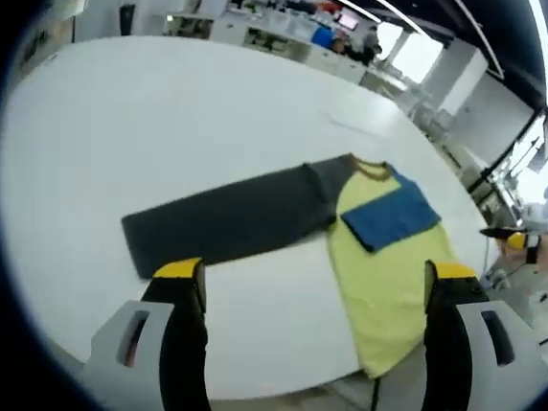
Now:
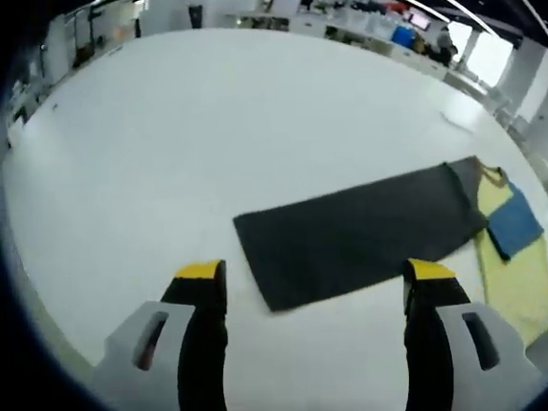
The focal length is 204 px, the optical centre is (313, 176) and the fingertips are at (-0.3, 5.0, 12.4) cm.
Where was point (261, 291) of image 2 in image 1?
[139, 277]
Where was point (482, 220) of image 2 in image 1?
[332, 214]
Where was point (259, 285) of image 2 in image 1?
[138, 272]
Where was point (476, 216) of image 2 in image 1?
[327, 210]
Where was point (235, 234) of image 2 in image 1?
[122, 231]
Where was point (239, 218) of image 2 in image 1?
[127, 218]
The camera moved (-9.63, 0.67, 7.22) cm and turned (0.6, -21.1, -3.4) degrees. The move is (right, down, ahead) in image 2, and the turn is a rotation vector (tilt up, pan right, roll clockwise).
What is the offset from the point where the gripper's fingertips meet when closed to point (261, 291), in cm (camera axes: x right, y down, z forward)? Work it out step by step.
In image 1: (139, 277)
Lens distortion: too large to triangulate
Depth: about 13.0 cm
Right of the camera: about -3.9 cm
Down from the camera: about 8.5 cm
From the fingertips = (right, down, depth) - fingertips = (-3.9, 8.5, 13.0) - (-0.3, 5.0, 12.4) = (-3.6, 3.5, 0.6) cm
Would closing now pinch that exact spot? no
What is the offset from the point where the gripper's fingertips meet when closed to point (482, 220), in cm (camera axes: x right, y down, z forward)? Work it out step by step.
In image 1: (332, 214)
Lens distortion: too large to triangulate
Depth: about 20.0 cm
Right of the camera: about 22.8 cm
Down from the camera: about 6.0 cm
From the fingertips = (right, down, depth) - fingertips = (22.8, 6.0, 20.0) - (-0.3, 5.0, 12.4) = (23.1, 1.0, 7.6) cm
Would closing now pinch that exact spot? no
